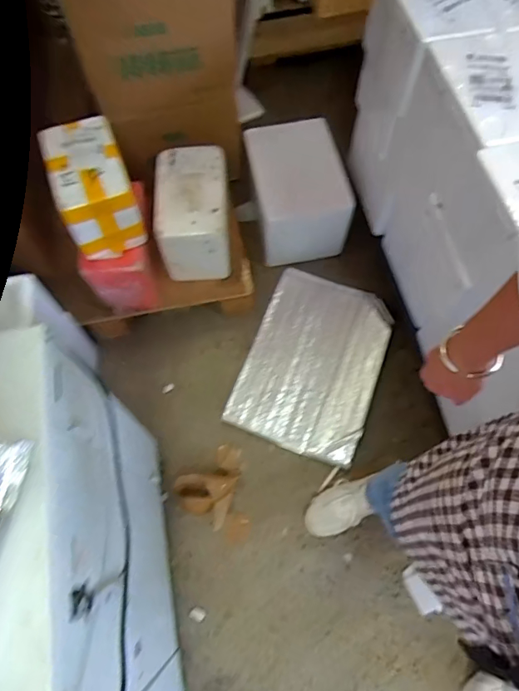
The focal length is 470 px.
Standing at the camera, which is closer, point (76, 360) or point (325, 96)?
point (76, 360)

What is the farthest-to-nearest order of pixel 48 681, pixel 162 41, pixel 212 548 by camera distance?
pixel 212 548, pixel 162 41, pixel 48 681

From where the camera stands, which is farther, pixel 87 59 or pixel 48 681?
pixel 87 59

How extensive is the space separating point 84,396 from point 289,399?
0.655 meters

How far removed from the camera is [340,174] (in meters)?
1.275

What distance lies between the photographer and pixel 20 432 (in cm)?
50.3

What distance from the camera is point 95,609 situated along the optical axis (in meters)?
0.550

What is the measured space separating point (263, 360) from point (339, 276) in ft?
1.124

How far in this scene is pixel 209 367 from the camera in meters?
1.280

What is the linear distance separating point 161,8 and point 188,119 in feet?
0.898

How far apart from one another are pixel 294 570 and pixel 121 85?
116.5 cm

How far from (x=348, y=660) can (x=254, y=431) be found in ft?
1.749

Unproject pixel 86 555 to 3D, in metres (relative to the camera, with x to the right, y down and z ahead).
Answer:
(-0.209, 0.254, 0.569)

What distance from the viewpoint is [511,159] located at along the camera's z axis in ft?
2.341

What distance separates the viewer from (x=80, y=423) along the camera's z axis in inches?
24.40

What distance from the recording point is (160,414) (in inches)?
47.12

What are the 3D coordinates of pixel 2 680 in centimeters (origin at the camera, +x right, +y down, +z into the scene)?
(-22.5, 29.5, 41.3)

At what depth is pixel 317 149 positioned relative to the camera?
128.9 cm

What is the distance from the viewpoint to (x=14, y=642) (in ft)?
1.407

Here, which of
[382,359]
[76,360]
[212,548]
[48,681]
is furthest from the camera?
[382,359]

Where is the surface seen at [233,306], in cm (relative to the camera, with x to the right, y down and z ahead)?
(-6.9, -10.2, 124.3)

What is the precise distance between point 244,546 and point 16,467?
74.5cm

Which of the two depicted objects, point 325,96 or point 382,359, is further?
point 325,96
